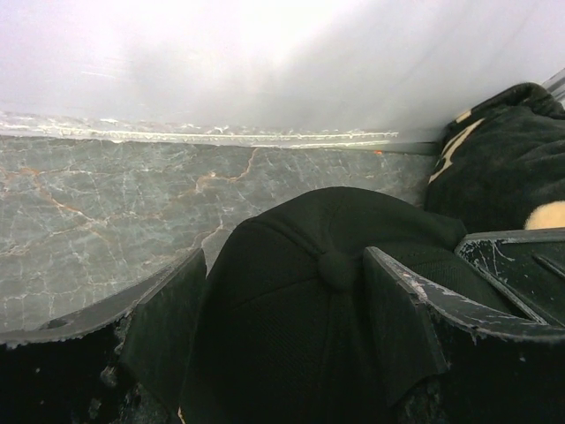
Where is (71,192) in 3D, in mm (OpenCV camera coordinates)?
(-212, -19, 334)

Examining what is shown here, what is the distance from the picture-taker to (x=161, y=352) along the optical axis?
3.74 inches

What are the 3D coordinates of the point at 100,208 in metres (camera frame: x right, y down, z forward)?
(-0.186, -0.003, 0.339)

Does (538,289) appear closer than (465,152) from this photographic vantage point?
Yes

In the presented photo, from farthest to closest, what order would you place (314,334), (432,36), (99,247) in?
(432,36) → (99,247) → (314,334)

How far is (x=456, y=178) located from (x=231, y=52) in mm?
308

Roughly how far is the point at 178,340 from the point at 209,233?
0.269 meters

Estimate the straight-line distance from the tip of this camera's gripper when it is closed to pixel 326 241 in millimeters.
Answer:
20

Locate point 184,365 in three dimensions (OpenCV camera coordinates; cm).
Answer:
(-3.5, 5.2, 11.7)

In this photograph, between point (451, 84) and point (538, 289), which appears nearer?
point (538, 289)

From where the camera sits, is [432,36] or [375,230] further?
[432,36]

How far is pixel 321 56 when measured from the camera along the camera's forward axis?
13.66 inches

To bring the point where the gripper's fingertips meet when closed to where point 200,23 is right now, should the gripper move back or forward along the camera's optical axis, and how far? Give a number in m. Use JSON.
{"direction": "forward", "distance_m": 0.130}

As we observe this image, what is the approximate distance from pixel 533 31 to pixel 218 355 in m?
0.499

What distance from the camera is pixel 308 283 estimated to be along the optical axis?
0.132 m

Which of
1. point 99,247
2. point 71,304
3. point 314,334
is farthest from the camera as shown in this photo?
point 99,247

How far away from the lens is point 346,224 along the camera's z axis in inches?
6.28

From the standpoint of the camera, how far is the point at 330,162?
0.488 metres

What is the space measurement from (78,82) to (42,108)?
50mm

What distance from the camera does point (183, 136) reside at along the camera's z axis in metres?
0.398

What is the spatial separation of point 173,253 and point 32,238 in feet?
0.401

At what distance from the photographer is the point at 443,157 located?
507mm

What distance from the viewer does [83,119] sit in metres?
0.340

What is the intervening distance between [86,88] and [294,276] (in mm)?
290

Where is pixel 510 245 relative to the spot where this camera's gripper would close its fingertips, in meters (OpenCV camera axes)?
(0.111, -0.003, 0.017)

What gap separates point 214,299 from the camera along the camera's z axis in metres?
0.136

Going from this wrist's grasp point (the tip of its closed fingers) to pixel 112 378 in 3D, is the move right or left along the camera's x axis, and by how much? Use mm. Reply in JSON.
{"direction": "left", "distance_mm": 33}
